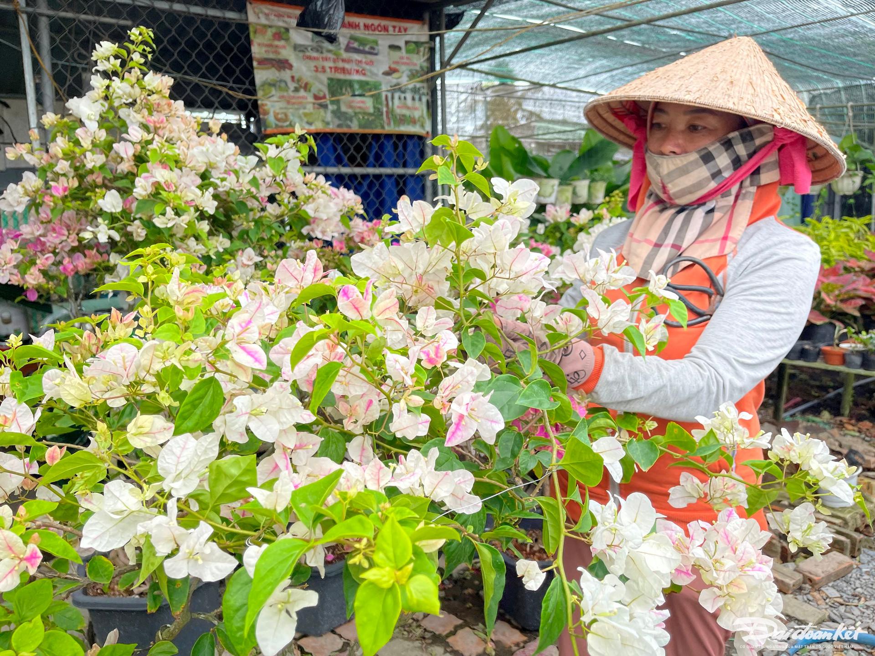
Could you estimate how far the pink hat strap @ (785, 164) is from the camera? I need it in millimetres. 1519 millimetres.
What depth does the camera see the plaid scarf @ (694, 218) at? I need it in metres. 1.507 metres.
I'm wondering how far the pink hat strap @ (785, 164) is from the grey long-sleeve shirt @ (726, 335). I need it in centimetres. 36.3 centimetres.
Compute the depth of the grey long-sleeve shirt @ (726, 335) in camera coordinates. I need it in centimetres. 133.6 centimetres.
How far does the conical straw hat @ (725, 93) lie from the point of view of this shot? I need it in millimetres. 1449 millimetres.
